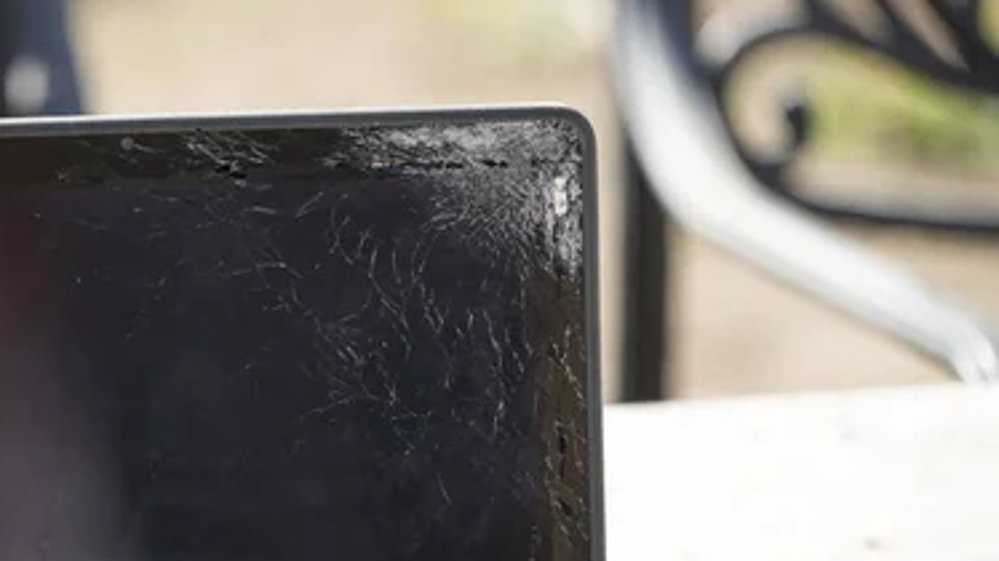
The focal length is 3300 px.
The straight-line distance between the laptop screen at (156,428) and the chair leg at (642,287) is 71cm.
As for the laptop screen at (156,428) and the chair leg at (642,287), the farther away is the chair leg.
